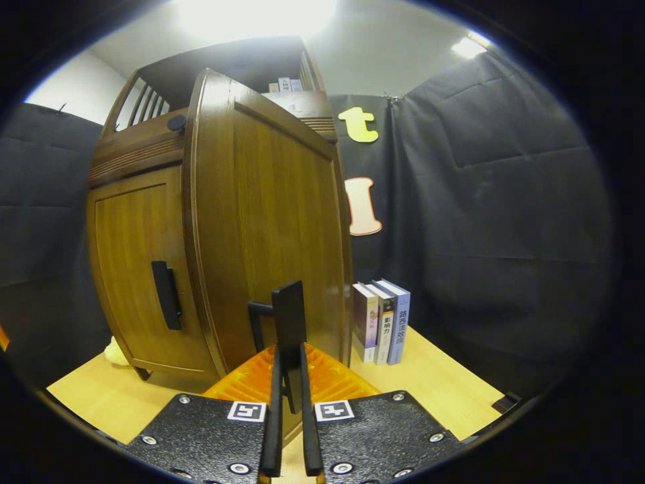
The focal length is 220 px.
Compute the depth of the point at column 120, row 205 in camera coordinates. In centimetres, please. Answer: 27.1 centimetres.
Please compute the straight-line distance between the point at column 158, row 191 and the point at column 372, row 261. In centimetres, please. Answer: 99.3 centimetres.
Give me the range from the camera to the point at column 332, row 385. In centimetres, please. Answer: 8.0 centimetres.
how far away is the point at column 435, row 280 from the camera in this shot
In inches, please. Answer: 31.7 inches.
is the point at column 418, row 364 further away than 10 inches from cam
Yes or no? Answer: Yes.
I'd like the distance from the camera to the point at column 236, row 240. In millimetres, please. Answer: 151 millimetres.
